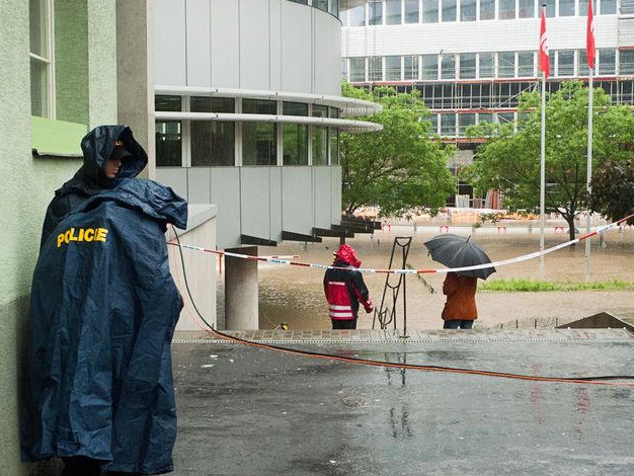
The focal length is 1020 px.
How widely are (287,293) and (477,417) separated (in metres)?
25.8

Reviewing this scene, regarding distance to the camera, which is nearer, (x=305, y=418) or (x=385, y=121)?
(x=305, y=418)

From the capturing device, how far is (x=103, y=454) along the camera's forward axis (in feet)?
15.0

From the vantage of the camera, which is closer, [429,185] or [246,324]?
[246,324]

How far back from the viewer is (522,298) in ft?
94.5

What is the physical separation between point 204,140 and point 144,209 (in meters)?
18.0

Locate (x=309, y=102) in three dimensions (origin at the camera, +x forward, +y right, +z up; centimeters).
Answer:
(2490, -19, 330)

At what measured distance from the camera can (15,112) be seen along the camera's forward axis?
5302 millimetres

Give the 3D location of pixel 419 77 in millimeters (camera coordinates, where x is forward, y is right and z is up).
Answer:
(78609, 7918, 12364)

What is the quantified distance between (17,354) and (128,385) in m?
0.89

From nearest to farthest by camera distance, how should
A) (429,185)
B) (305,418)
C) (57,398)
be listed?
(57,398), (305,418), (429,185)

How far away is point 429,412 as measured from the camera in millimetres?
7159

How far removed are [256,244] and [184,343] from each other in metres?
13.5

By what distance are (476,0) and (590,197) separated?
199 ft

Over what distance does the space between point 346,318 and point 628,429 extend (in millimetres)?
7171

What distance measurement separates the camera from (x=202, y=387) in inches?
313

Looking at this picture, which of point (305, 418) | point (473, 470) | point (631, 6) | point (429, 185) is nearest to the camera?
point (473, 470)

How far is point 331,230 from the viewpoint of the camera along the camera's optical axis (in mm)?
26655

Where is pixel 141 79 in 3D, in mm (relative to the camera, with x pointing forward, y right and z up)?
(12192, -2095, 1890)

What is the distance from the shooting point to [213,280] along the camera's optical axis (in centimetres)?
1659

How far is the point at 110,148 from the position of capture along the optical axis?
4934 mm

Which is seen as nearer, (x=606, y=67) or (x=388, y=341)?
(x=388, y=341)

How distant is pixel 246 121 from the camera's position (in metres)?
23.1
